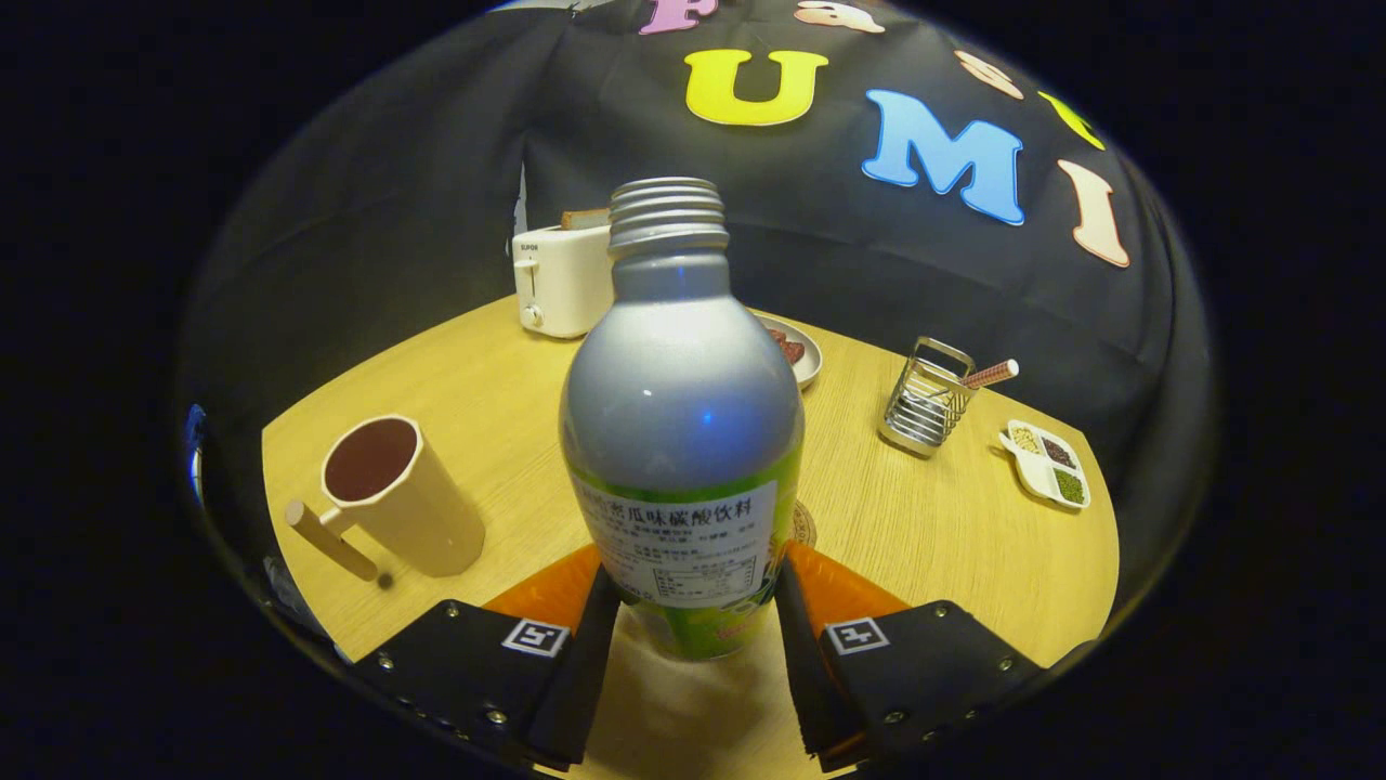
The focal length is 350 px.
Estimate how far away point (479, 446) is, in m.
0.29
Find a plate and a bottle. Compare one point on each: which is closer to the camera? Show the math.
Plate: at (812, 359), depth ≈ 40.1 cm
Bottle: at (682, 433), depth ≈ 6.8 cm
Compare the depths: 6.8 < 40.1
Answer: bottle
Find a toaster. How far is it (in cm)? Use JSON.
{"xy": [561, 280], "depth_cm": 41.1}
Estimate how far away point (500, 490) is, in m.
0.25
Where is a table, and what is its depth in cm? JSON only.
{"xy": [953, 542], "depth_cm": 20.5}
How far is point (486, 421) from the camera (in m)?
0.32
